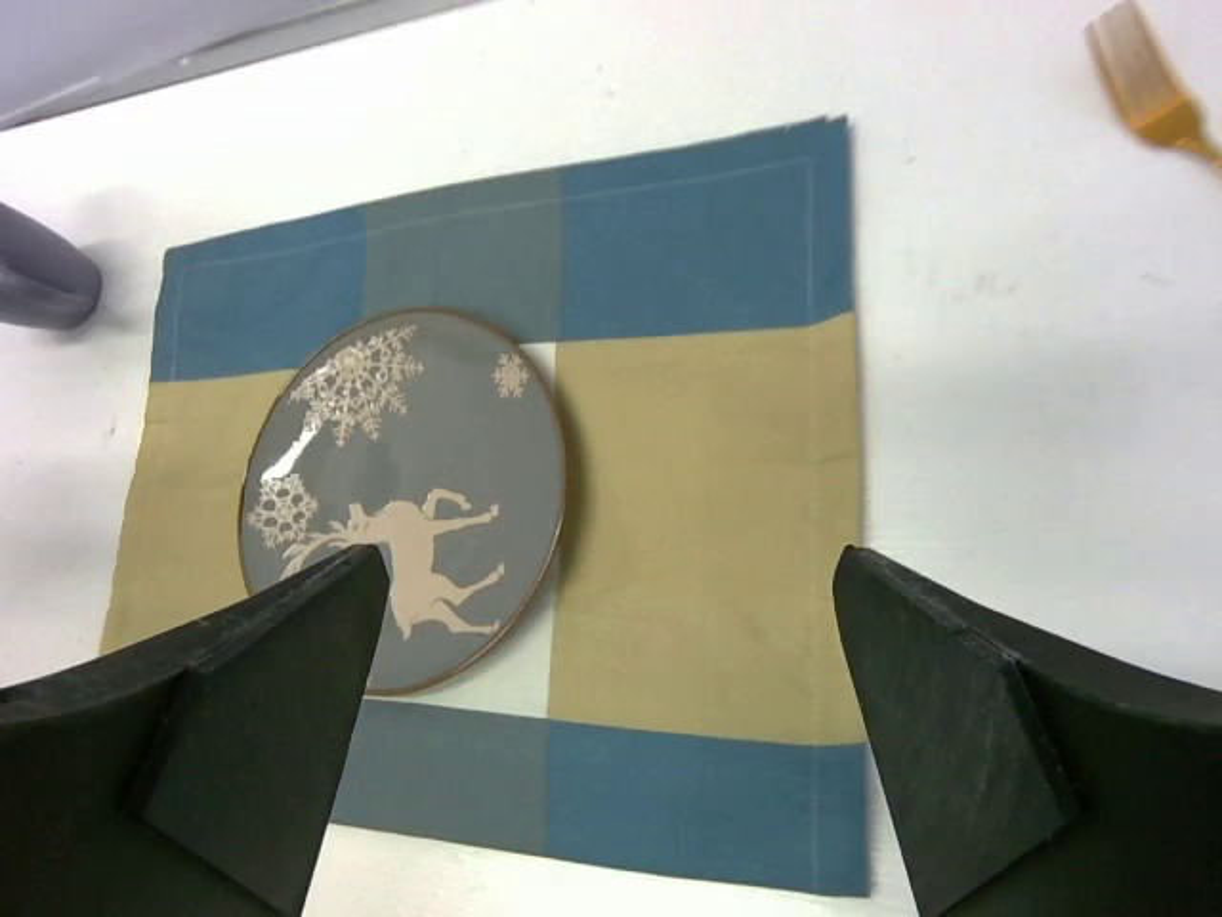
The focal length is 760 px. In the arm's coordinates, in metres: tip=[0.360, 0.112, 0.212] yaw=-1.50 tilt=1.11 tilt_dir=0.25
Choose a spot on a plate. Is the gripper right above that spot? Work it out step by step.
Plate: at (401, 495)
Going straight down, the gripper lands at: (774, 596)
Error right in the image ≈ -0.202 m
Error up in the image ≈ 0.059 m
Image right, in the arm's axes = (cos(yaw), sin(yaw)) = (cos(-1.50), sin(-1.50)) = (0.071, -0.997)
Image up, in the arm's axes = (-sin(yaw), cos(yaw)) = (0.997, 0.071)
Move = error right × image right + error up × image up = -0.202 × (0.071, -0.997) + 0.059 × (0.997, 0.071) = (0.044, 0.206) m
Target = tip + move = (0.360, 0.112) + (0.044, 0.206) = (0.404, 0.318) m
Distance to move = √(0.044² + 0.206²) = 0.211 m
Lined up (within 0.02 m)? 0.211 ≥ 0.02, so no
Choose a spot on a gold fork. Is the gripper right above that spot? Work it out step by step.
Gold fork: at (1144, 77)
Going straight down, the gripper lands at: (774, 596)
Error right in the image ≈ 0.176 m
Error up in the image ≈ 0.222 m
Image right, in the arm's axes = (cos(yaw), sin(yaw)) = (cos(-1.50), sin(-1.50)) = (0.071, -0.997)
Image up, in the arm's axes = (-sin(yaw), cos(yaw)) = (0.997, 0.071)
Move = error right × image right + error up × image up = 0.176 × (0.071, -0.997) + 0.222 × (0.997, 0.071) = (0.234, -0.160) m
Target = tip + move = (0.360, 0.112) + (0.234, -0.160) = (0.594, -0.048) m
Distance to move = √(0.234² + (-0.160)²) = 0.283 m
Lined up (within 0.02 m)? 0.283 ≥ 0.02, so no
